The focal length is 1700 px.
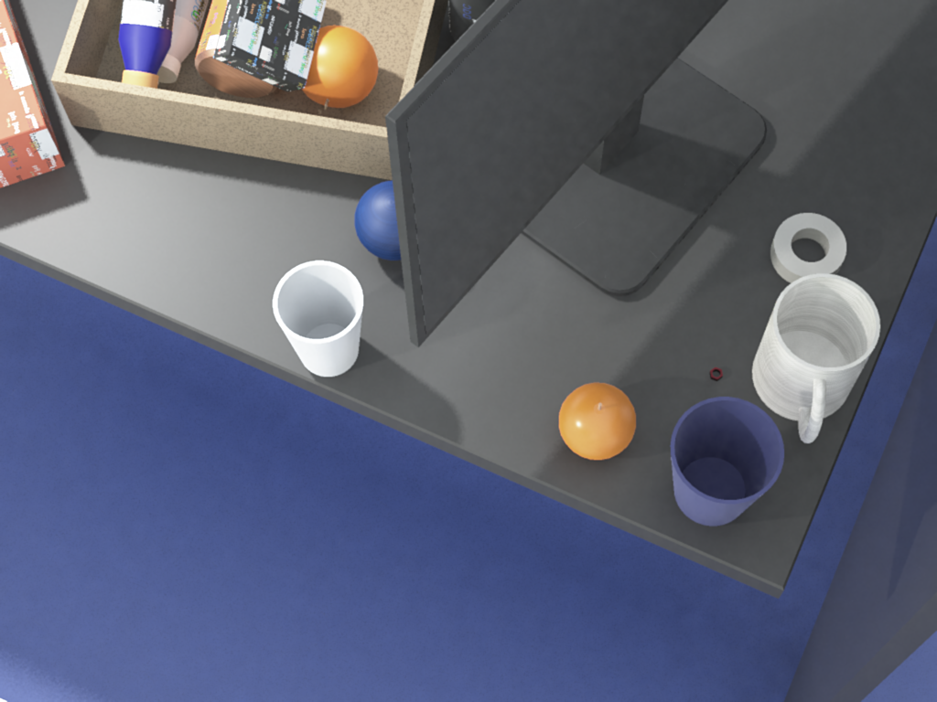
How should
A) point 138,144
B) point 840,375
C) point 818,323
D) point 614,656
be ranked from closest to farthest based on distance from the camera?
point 840,375 < point 818,323 < point 138,144 < point 614,656

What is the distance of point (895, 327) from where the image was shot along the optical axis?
2.18 m

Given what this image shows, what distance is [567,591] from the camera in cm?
205.2

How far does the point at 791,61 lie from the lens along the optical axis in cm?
151.2

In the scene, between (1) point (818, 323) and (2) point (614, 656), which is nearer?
(1) point (818, 323)

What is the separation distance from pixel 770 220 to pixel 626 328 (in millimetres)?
161

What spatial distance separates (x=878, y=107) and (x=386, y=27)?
442mm

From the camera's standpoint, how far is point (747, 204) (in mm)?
1459

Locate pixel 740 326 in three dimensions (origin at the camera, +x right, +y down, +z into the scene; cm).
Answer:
(22.7, -2.0, 141.5)

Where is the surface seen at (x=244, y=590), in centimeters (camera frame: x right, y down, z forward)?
(-27.1, 29.0, 205.7)

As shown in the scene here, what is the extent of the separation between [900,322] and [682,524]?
93.1 centimetres

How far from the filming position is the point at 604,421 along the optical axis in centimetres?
132.6

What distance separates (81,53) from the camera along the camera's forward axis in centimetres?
146.3

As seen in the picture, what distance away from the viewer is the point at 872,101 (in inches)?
58.88

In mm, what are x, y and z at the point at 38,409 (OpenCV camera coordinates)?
(-543, 73, 2150)

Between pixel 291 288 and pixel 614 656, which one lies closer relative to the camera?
pixel 291 288

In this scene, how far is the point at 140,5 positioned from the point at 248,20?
0.11 m

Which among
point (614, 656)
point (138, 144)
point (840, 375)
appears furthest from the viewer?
point (614, 656)

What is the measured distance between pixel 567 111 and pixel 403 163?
0.793ft

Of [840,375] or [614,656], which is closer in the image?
[840,375]

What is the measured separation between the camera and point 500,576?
206.0 centimetres

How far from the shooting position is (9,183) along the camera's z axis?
147.1 centimetres

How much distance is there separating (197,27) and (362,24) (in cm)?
14.7
